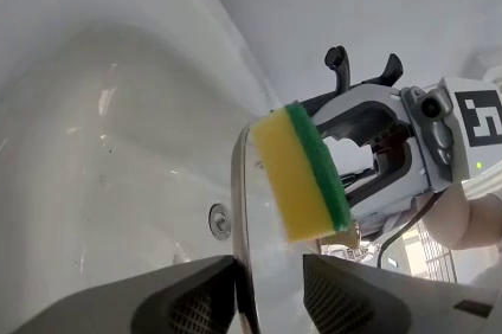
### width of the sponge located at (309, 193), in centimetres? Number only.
3.3

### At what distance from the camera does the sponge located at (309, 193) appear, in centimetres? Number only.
8.7

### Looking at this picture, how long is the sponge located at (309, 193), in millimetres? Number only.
71

